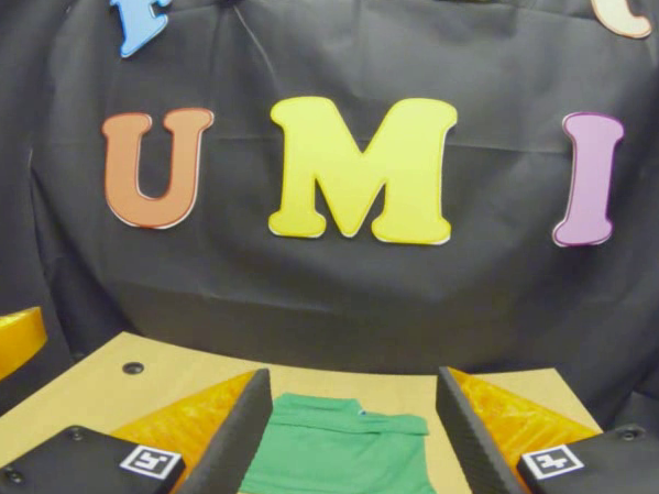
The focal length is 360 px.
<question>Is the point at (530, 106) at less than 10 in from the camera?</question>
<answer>no</answer>
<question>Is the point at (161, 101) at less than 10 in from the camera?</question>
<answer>no</answer>
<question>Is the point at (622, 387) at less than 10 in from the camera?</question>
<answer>no</answer>
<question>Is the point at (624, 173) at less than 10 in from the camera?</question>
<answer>no</answer>
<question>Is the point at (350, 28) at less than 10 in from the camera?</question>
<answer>no</answer>
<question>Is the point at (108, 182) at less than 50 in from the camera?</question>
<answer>yes</answer>
